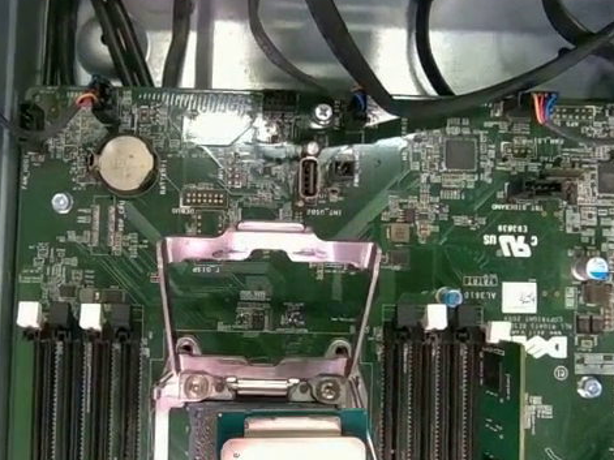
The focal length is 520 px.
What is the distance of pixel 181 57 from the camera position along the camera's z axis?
21.2cm

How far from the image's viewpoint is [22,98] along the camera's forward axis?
18.6cm

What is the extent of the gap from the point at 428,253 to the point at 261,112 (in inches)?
3.21

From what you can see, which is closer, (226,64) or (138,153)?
(138,153)

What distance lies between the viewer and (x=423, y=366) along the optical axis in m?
0.19

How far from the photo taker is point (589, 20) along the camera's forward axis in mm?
230

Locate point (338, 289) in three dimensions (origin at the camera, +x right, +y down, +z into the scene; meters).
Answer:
(0.011, 0.022, 0.191)

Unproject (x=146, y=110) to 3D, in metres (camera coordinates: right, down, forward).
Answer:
(-0.060, -0.045, 0.192)

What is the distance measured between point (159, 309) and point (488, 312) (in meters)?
0.12

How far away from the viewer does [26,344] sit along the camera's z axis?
0.17 metres

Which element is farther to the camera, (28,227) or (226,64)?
(226,64)

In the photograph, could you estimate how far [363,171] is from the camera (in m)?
0.20

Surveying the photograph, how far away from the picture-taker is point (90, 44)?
0.21 metres

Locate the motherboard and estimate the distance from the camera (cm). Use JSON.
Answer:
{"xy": [460, 209], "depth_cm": 20.0}

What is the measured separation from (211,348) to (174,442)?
0.04m

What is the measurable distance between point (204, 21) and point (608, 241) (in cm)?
18.0

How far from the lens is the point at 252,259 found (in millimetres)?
189
